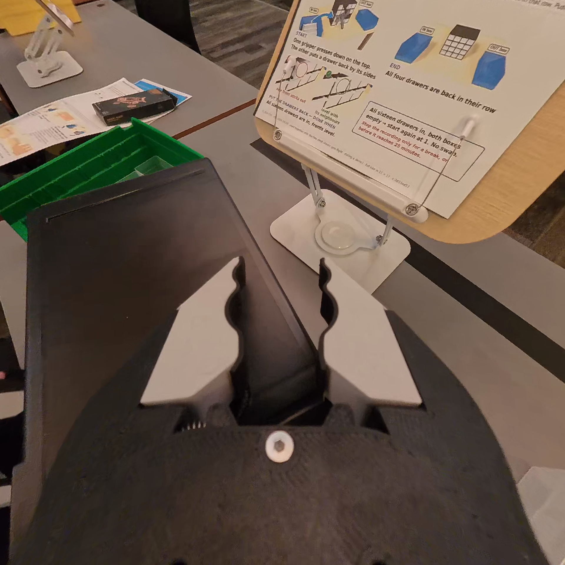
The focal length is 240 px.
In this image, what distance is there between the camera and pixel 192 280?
0.158 m

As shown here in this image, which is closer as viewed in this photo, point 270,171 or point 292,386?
point 292,386

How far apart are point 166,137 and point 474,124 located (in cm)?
46.9

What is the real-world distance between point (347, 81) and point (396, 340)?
1.033ft

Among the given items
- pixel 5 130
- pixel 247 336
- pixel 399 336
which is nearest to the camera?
pixel 399 336

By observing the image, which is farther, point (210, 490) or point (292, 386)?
point (292, 386)

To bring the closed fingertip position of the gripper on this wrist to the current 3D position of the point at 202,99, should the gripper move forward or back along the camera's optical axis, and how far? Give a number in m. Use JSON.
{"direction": "forward", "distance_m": 0.536}

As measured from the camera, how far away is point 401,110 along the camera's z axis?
0.810ft

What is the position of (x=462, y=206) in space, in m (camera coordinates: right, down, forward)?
(0.177, -0.075, 0.234)

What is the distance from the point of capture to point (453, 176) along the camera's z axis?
0.759 ft

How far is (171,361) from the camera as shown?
7.2 cm

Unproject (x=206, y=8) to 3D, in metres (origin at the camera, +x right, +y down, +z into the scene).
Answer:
(-0.969, -3.510, 3.032)

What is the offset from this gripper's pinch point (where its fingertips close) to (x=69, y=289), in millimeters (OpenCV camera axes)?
(-140, 20, 3)

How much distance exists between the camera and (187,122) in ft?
2.085

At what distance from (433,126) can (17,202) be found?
2.037ft

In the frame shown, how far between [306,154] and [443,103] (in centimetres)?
14.0

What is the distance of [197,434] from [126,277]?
0.143 m

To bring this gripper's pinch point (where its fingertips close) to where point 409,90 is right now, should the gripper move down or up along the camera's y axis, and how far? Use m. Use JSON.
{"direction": "up", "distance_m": 0.180}

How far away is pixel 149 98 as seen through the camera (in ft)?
2.086

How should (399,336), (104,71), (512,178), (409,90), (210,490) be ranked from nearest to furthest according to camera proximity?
(210,490), (399,336), (512,178), (409,90), (104,71)

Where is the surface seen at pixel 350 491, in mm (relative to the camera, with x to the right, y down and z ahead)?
(12, 38, 43)

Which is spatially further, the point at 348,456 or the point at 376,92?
the point at 376,92

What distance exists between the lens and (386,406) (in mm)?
61

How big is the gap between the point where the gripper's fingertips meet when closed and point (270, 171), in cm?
45.6

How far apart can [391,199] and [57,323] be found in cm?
29.2

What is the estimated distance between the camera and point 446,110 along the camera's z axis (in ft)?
0.750

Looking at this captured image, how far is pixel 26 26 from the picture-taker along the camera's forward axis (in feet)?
3.074
